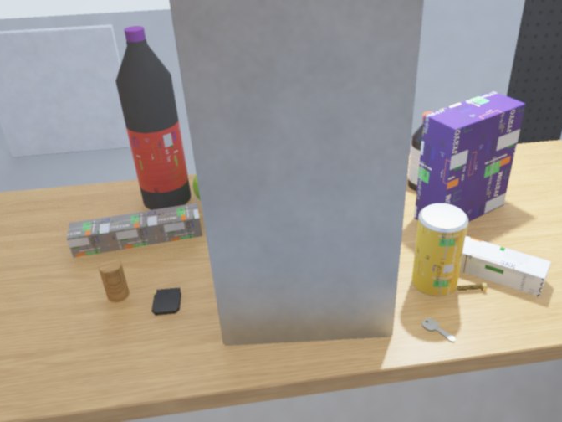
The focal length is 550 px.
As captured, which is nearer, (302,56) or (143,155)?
(302,56)

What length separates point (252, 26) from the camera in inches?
19.46

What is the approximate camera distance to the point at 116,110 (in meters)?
2.61

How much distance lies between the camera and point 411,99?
1.750ft

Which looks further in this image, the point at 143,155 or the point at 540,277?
the point at 143,155

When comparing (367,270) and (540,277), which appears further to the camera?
(540,277)

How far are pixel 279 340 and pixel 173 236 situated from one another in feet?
0.96

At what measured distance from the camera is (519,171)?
1054mm

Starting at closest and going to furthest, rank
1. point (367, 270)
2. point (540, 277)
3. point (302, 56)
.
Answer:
point (302, 56)
point (367, 270)
point (540, 277)

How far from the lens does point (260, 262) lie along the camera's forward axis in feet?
2.12

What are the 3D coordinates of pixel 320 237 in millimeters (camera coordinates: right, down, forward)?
(46, 30, 628)

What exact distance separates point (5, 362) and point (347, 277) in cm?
45.3

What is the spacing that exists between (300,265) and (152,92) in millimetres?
406

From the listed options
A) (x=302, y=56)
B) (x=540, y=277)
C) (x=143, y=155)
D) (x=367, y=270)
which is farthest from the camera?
(x=143, y=155)

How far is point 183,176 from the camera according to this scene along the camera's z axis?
3.242 feet

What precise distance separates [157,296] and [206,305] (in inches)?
2.82

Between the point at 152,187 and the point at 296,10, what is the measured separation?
557 millimetres

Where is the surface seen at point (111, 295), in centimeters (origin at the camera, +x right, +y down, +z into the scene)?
(-24.2, 12.1, 79.8)

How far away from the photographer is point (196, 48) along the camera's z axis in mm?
506

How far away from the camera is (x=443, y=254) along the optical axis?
73.1cm

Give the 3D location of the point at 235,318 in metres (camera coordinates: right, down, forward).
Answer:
(-0.057, 0.136, 0.698)

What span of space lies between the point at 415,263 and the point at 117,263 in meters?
0.42

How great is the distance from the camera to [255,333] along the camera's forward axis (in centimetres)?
71.4
